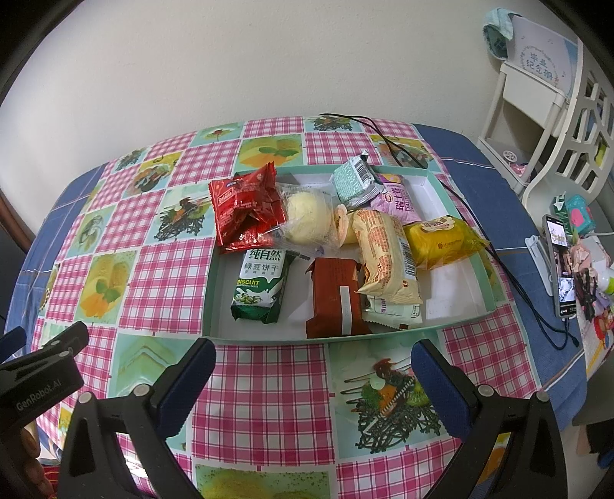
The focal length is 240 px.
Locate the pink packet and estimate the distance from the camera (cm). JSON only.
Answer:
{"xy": [397, 200], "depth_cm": 24.7}

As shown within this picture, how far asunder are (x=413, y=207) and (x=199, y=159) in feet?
1.213

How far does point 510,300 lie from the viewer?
0.222 meters

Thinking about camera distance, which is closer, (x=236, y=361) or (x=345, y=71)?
(x=236, y=361)

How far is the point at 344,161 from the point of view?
1.137 feet

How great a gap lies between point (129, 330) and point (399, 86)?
0.666 metres

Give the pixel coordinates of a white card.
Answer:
(537, 63)

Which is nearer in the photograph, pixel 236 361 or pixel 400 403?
pixel 400 403

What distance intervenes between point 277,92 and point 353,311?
47.8 cm

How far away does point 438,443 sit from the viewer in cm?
14.4

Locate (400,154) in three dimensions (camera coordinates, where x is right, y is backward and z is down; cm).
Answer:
(15.8, -36.2, -20.5)

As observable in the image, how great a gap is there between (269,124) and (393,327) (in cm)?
44.7

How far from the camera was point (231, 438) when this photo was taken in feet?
0.501

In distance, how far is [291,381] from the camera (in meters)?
0.187

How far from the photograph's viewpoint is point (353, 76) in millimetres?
378

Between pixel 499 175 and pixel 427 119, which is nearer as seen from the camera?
pixel 499 175

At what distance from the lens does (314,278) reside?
0.702 ft

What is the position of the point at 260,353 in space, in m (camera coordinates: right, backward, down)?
(-0.047, -0.203, 0.075)

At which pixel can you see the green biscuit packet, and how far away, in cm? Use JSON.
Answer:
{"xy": [261, 286], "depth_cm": 20.7}

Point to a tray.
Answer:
(453,320)

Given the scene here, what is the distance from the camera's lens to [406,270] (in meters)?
0.182
